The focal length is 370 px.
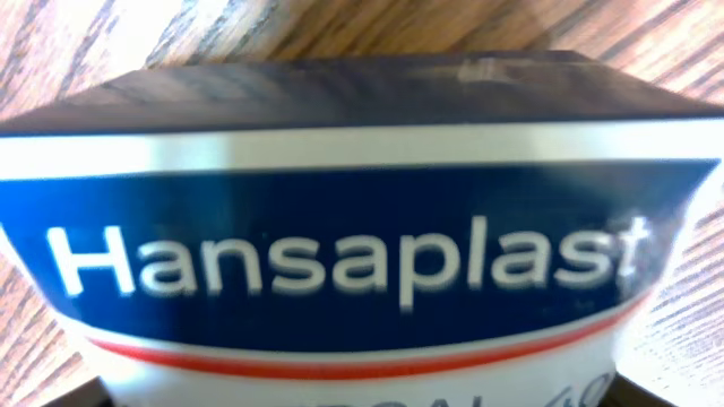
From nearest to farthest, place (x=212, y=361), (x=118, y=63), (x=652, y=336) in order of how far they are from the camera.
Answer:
(x=212, y=361)
(x=118, y=63)
(x=652, y=336)

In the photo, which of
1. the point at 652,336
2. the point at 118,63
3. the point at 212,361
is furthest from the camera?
the point at 652,336

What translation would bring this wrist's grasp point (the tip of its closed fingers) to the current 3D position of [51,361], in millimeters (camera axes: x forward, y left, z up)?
(12, 90, -12)

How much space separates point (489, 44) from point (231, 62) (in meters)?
0.047

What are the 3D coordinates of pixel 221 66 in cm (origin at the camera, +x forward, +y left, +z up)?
(6.7, 2.5, 2.5)

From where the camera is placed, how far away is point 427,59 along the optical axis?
0.065 meters

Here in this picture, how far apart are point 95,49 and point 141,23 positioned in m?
0.011

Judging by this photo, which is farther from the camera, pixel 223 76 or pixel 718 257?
pixel 718 257

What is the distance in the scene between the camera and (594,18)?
2.50 inches

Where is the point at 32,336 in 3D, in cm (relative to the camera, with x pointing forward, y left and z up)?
(10.2, 9.1, -3.8)

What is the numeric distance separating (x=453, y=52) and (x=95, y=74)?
2.63 inches

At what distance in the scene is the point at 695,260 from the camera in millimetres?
88

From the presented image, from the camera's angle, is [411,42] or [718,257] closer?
[411,42]

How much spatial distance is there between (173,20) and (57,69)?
2.5 centimetres

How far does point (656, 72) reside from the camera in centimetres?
6.8

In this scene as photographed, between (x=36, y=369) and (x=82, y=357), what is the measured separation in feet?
0.054

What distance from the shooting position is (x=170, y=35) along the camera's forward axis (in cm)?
6.5

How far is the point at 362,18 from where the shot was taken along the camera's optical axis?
6.4 cm

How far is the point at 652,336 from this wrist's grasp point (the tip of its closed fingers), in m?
0.081

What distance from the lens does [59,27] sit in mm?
65

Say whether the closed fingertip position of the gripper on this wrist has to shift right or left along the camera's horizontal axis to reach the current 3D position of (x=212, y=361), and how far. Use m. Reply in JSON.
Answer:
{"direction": "left", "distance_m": 0.018}

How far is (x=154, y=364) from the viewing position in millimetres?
47

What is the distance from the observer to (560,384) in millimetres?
49

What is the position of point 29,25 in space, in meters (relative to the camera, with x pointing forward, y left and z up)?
(0.065, 0.058, 0.031)

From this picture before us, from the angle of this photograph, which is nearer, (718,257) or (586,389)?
(586,389)

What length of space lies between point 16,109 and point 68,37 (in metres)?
0.020
